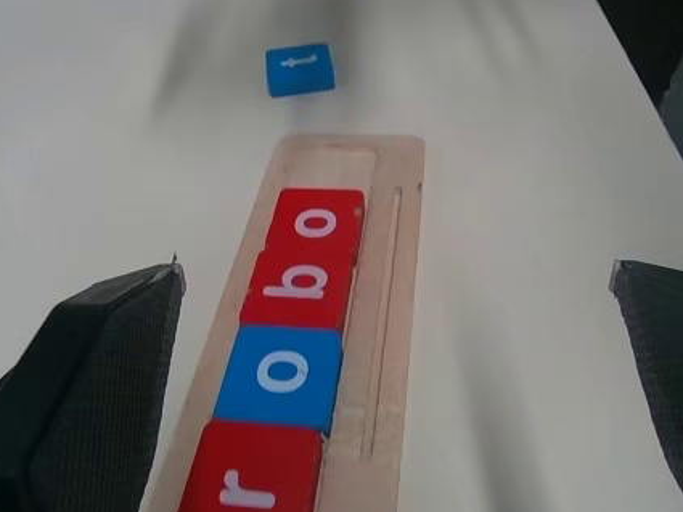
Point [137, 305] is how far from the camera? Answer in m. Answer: about 0.086 m
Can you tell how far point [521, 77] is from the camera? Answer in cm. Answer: about 28.3 cm
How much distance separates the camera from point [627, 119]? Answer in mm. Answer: about 257 mm
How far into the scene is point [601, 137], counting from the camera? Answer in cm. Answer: about 25.0 cm
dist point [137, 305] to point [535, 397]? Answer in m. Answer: about 0.123 m
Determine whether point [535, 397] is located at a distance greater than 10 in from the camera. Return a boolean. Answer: false
